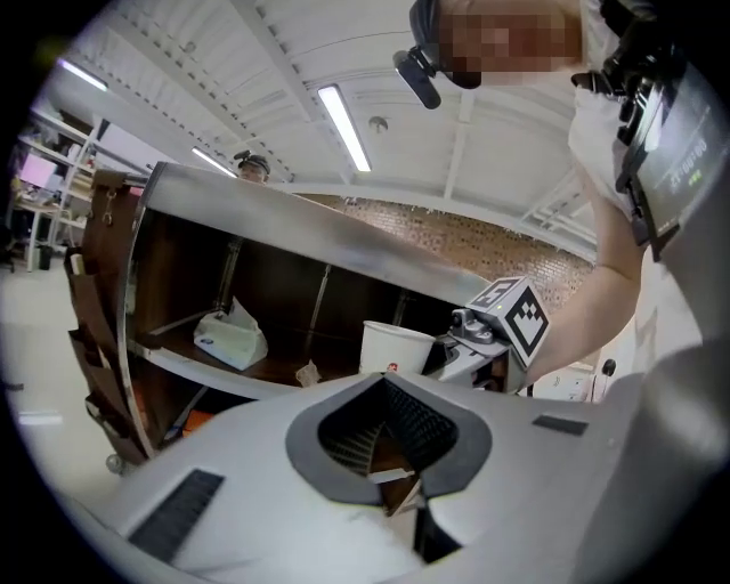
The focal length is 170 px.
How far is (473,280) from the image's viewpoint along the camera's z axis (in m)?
0.344

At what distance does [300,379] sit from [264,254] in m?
0.476

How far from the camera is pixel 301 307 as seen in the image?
607mm

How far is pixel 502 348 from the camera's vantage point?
0.422ft

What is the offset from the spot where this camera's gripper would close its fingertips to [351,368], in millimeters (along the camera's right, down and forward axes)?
(-59, 151, 305)

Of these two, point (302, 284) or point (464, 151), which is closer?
point (302, 284)

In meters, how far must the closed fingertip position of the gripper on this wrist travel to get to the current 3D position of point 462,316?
0.136

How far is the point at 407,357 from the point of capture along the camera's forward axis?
14.7cm

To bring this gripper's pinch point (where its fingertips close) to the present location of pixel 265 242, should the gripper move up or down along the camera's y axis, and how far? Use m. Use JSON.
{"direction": "up", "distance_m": 0.116}

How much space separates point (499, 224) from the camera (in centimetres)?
201.9

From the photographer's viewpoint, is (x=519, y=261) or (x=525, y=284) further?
(x=519, y=261)

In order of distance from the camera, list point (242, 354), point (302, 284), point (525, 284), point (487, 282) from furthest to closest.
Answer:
point (302, 284) → point (487, 282) → point (242, 354) → point (525, 284)

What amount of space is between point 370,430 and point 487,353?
0.119m

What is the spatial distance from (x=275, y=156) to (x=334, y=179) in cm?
115.5

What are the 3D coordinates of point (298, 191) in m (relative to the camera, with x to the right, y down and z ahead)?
(-1.327, -1.775, 2.727)

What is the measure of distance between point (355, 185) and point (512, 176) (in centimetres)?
223.5

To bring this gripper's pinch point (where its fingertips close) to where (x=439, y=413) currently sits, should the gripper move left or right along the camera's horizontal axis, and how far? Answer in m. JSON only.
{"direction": "right", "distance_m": 0.020}

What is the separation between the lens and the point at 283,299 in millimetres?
585

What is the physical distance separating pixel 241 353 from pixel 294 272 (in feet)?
1.257

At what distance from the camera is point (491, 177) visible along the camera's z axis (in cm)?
166.1

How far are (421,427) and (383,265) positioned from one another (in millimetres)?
224

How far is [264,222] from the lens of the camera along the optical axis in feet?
0.655

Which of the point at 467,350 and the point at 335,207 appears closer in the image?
the point at 467,350

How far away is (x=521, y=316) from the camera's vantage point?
0.430 ft

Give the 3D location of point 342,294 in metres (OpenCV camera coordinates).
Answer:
(-0.113, 0.022, 0.661)

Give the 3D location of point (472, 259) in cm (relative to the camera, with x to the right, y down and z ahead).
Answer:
(136.1, -40.1, 211.5)

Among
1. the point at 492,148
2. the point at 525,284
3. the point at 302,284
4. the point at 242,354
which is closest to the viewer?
the point at 525,284
